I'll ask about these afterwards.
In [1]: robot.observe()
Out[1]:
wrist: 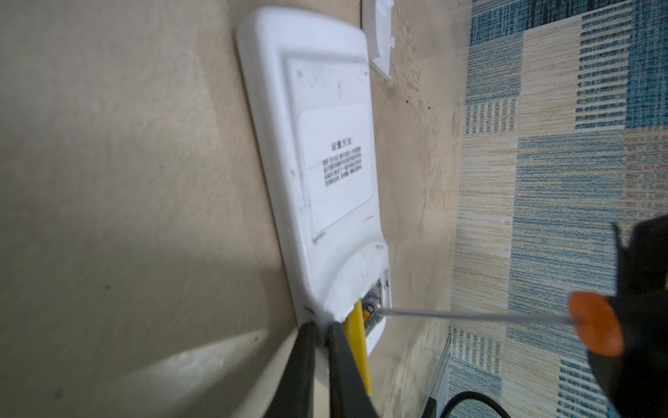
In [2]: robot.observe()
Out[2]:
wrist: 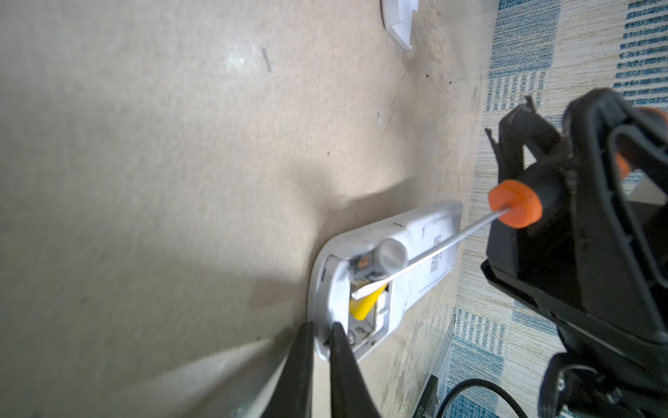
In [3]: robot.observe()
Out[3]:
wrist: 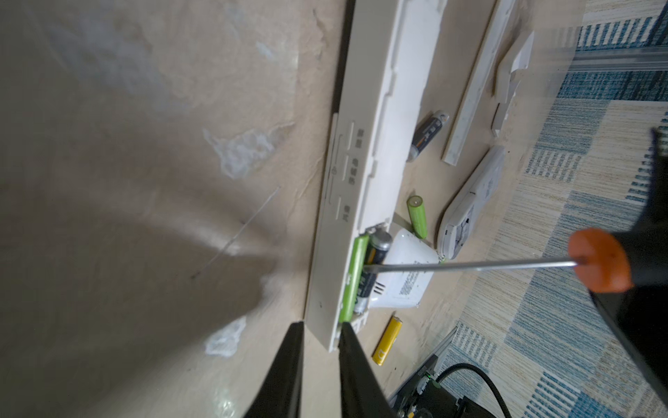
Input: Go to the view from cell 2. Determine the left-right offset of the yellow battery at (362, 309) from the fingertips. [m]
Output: Something like 0.019m to the right.
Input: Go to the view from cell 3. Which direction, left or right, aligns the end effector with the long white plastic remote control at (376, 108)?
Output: right
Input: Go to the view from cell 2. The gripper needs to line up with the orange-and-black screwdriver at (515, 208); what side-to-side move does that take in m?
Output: 0.083m to the right or so.
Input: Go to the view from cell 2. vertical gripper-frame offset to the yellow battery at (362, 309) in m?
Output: Estimate: 0.004m up.
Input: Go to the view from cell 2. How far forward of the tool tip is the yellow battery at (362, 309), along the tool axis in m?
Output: 0.009m along the approach axis.
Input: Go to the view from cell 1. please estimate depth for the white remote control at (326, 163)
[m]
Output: Somewhere near 0.085m.
